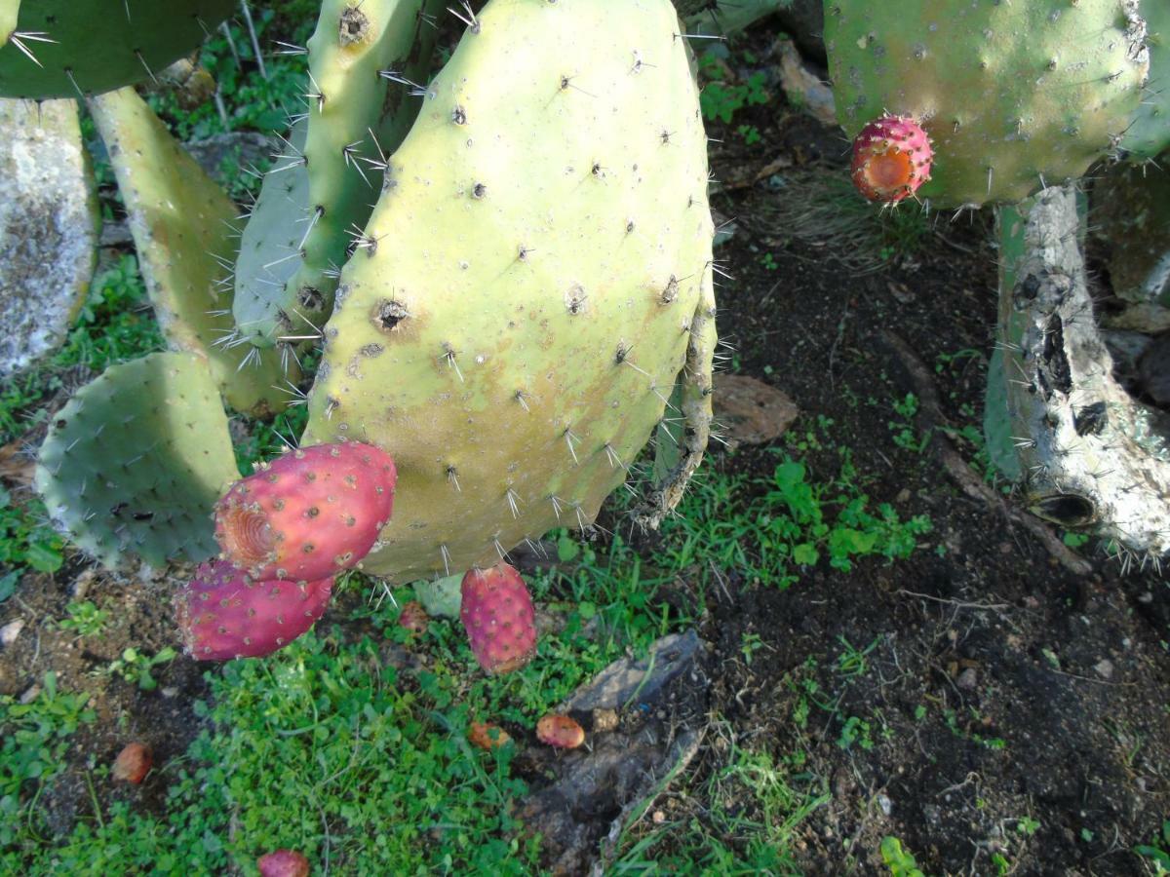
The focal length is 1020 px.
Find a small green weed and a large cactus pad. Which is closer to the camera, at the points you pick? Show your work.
Small green weed: at (140, 667), depth ≈ 79.9 cm
Large cactus pad: at (139, 461), depth ≈ 72.0 cm
Compare the depths: 72.0 < 79.9
Answer: large cactus pad
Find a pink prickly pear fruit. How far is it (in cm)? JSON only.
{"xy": [306, 513], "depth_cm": 42.4}
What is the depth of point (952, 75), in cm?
59.9
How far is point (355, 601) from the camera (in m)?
0.831
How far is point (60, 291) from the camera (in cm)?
97.3
